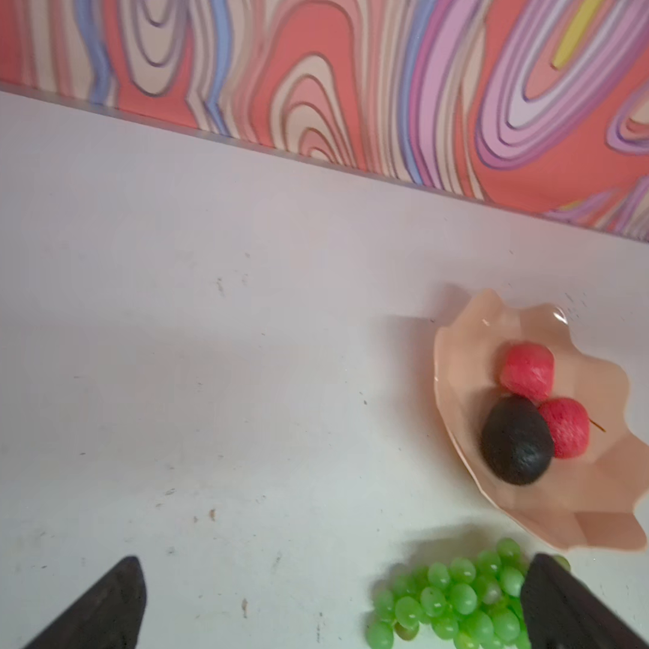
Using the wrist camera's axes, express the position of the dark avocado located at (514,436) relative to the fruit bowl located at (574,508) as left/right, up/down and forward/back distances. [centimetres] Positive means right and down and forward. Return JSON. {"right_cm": -6.8, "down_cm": -6.9, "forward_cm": -2.4}
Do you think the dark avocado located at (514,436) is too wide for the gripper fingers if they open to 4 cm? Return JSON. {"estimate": true}
